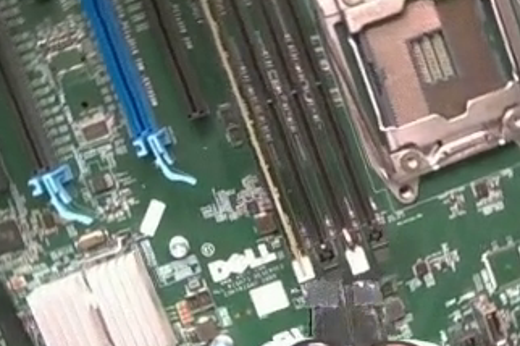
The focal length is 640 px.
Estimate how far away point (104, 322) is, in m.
0.243
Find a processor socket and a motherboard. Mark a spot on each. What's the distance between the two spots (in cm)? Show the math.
Processor socket: at (427, 42), depth: about 25.5 cm
Motherboard: at (260, 21), depth: about 24.8 cm
Gap in the image plane: about 6.6 cm
Depth gap = 25.5 - 24.8 = 0.7 cm
Total distance = sqrt(gap in the image plane^2 + depth gap^2) = sqrt(6.6^2 + 0.7^2) = 6.6 cm
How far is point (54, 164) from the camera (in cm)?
24.1
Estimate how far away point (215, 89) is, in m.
0.251
